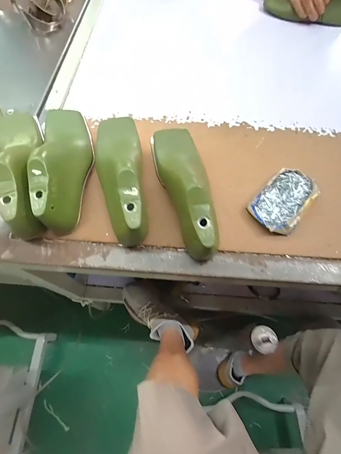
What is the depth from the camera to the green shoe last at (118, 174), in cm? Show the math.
Edge pixels: (115, 118), (126, 247)
Real span across the line of sight ≈ 20.9 cm
Span in pixels = √((126 − 115)² + (247 − 118)²) = 129 px
Focal length ≈ 240 px
Distance = focal length × real span ÷ span in pixels = 240 × 20.9 ÷ 129 = 38.9 cm
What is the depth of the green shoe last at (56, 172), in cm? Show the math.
Edge pixels: (76, 111), (47, 228)
Real span across the line of sight ≈ 20.1 cm
Span in pixels = √((76 − 47)² + (228 − 111)²) = 121 px
Distance = focal length × real span ÷ span in pixels = 240 × 20.1 ÷ 121 = 39.9 cm
